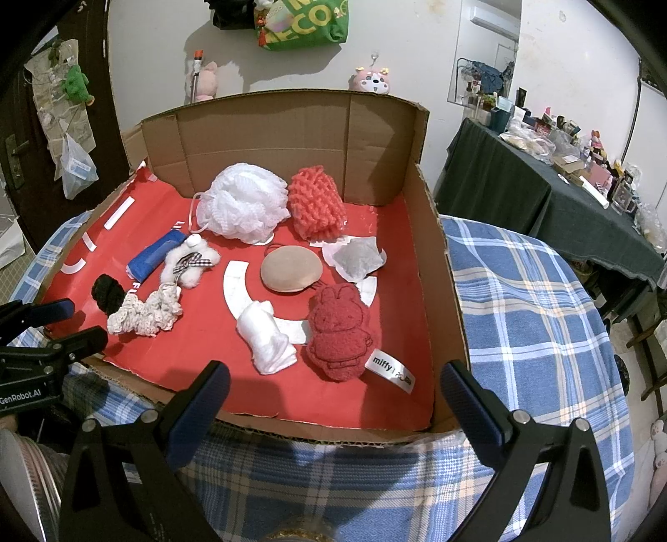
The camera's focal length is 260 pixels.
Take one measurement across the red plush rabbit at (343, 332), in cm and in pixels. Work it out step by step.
Actual size ≈ 4.5 cm
Endpoints: (309, 327), (376, 338)
Size in pixels = √((376 − 309)² + (338 − 327)²) = 68 px
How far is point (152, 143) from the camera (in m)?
0.24
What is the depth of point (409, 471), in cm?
12.6
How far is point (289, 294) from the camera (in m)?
0.21
